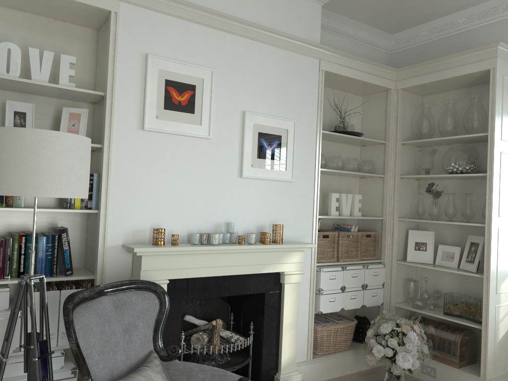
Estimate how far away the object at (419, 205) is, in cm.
421.8
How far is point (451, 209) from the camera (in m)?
3.90
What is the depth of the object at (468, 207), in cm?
382.1
